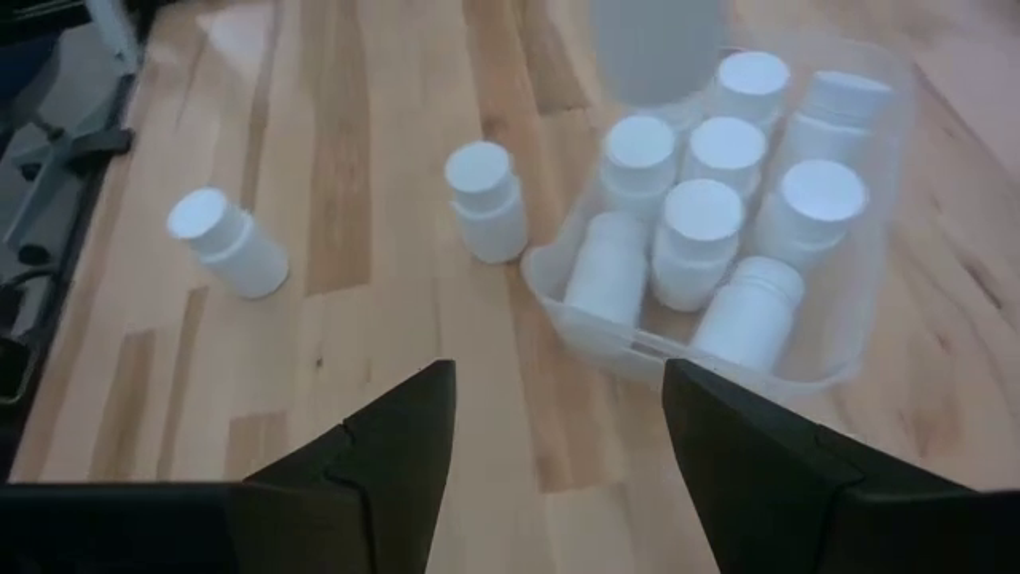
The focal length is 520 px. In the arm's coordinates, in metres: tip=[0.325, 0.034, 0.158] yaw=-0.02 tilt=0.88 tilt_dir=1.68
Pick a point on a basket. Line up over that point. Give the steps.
Basket: pixel (598, 326)
Going straight down, the gripper lands at: (583, 495)
Gap right in the picture ≈ 0.013 m
Gap up in the picture ≈ 0.068 m
Picture right, in the arm's axes = (cos(yaw), sin(yaw)) = (cos(-0.02), sin(-0.02)) = (1.000, -0.020)
Picture up, in the arm's axes = (-sin(yaw), cos(yaw)) = (0.020, 1.000)
Move = gap right × picture right + gap up × picture up = 0.013 × (1.000, -0.020) + 0.068 × (0.020, 1.000) = (0.014, 0.068) m
New position = tip + move = (0.325, 0.034) + (0.014, 0.068) = (0.339, 0.102) m
Length of the move = √(0.014² + 0.068²) = 0.069 m
Lined up before the move (within 0.02 m)? 0.069 ≥ 0.02, so no
